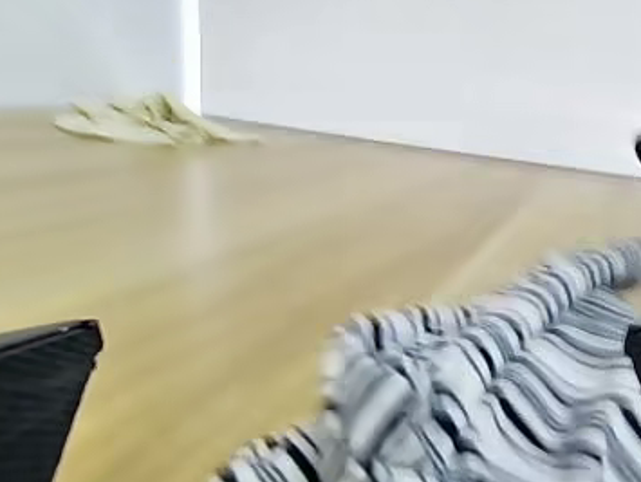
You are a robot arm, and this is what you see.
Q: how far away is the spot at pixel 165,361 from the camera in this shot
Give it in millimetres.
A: Roughly 199 mm.
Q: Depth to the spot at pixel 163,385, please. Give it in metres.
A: Looks like 0.185 m.
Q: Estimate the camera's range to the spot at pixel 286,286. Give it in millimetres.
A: The spot at pixel 286,286 sits about 274 mm away.
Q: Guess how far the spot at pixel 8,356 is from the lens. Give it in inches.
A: It's about 2.9 in away.
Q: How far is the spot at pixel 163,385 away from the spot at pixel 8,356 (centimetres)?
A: Estimated: 11.5 cm.
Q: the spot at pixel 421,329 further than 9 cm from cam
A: Yep.
